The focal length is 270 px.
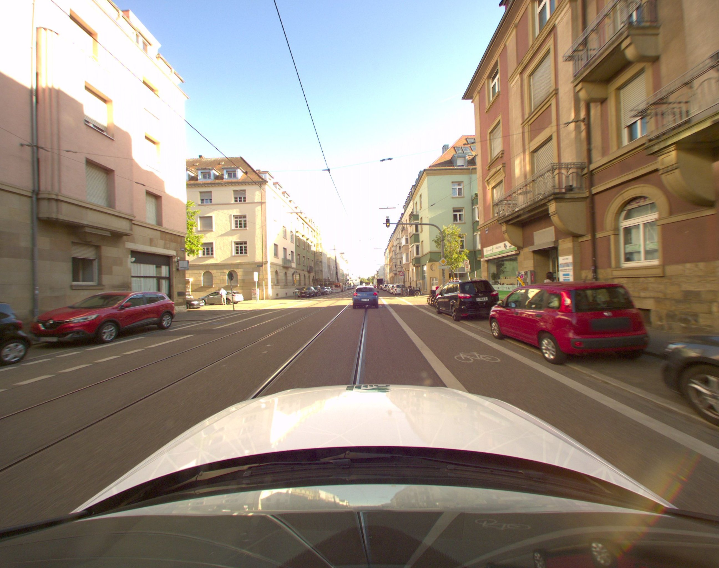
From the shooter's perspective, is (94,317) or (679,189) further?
(94,317)

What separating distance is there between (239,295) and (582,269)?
28253 mm

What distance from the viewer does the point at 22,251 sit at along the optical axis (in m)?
9.76

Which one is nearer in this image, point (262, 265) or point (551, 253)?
point (551, 253)

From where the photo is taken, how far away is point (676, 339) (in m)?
3.33

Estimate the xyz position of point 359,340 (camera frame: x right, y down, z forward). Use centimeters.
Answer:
(-13, 159, 748)

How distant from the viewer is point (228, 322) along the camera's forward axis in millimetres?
13063

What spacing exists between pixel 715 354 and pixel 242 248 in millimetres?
41810

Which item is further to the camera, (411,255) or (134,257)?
(411,255)

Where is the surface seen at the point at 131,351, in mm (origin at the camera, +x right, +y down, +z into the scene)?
(-6183, 1822, 7144)

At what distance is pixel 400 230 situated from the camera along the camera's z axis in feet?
204

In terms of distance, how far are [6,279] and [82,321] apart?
13.7 feet

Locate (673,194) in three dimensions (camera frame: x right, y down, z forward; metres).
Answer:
(6.81, -1.92, 5.93)

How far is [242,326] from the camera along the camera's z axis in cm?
1125

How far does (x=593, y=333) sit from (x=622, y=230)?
220 inches

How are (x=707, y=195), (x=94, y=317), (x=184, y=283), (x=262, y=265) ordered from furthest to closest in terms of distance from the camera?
(x=262, y=265), (x=184, y=283), (x=94, y=317), (x=707, y=195)

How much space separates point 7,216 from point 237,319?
849 centimetres

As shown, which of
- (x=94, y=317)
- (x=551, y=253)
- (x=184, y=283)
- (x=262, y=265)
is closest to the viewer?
(x=94, y=317)

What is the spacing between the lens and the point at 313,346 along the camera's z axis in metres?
7.01

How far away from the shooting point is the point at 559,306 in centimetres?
505

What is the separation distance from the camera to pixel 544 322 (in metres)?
5.33

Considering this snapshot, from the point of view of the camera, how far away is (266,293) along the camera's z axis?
33.3m

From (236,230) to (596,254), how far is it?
34413mm
